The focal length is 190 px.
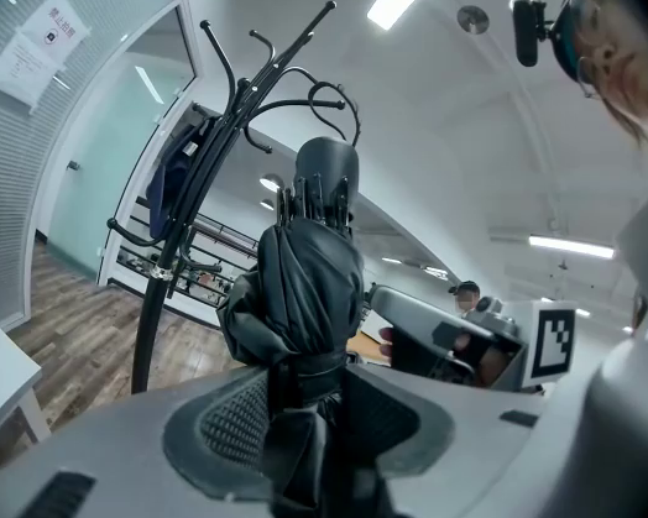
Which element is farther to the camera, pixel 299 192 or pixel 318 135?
pixel 318 135

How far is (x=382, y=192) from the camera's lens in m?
2.30

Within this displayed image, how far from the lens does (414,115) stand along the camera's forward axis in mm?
2080

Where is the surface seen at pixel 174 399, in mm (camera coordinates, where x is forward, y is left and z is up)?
(45, 54, -52)

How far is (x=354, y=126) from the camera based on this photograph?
78.45 inches

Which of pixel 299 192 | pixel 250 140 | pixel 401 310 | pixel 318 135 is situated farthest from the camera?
pixel 318 135

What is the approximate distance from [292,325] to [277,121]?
2300 millimetres

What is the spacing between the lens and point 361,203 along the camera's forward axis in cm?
237.6

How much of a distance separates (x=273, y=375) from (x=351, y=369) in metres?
0.04

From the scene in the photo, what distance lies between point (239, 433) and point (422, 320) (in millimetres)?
129

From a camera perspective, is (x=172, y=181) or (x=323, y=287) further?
(x=172, y=181)

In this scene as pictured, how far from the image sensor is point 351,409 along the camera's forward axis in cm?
8.8

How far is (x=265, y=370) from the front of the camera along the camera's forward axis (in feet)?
0.28

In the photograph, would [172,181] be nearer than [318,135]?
Yes

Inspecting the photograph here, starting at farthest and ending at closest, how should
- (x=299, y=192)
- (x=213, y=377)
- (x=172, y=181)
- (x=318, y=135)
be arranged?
(x=318, y=135)
(x=172, y=181)
(x=299, y=192)
(x=213, y=377)

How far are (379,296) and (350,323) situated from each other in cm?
4.8

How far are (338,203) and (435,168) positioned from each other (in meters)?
3.15

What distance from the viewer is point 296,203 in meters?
0.10

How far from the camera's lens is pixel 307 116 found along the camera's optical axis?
182.2 centimetres

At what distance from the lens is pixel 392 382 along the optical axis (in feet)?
0.24

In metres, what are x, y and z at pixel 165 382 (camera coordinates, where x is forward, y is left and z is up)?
(0.830, 1.051, -0.830)

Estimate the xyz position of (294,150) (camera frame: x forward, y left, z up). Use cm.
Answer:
(186.5, 29.7, 119.7)

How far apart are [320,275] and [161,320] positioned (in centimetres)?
210.1
